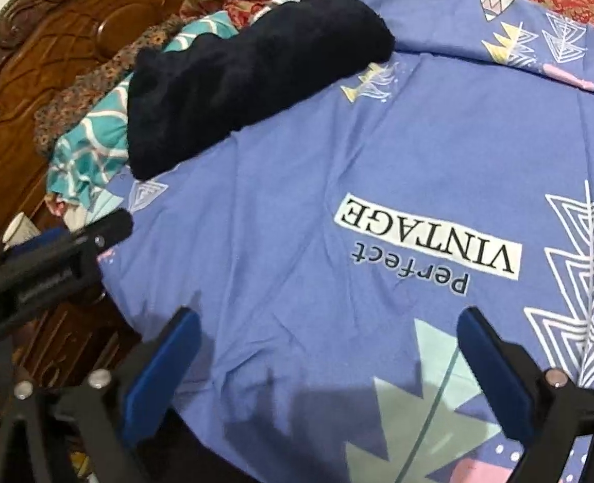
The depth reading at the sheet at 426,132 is 33 cm.
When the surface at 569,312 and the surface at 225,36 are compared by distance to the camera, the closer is the surface at 569,312.
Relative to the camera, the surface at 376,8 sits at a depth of 49 cm.
